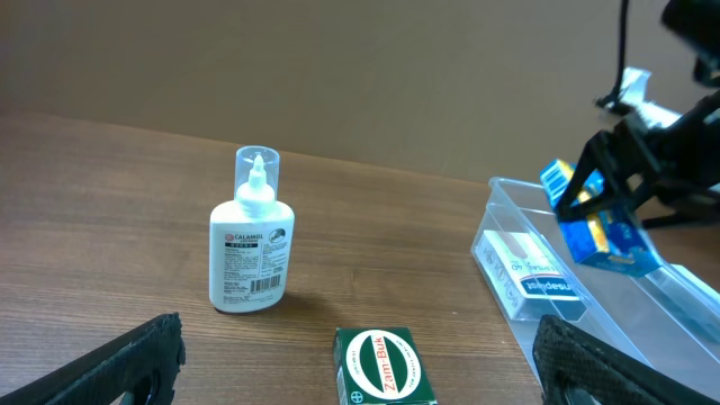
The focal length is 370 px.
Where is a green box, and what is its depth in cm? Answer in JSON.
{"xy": [385, 367], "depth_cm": 26.2}
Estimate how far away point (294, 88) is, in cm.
56.2
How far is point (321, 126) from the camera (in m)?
0.597
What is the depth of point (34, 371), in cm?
23.5
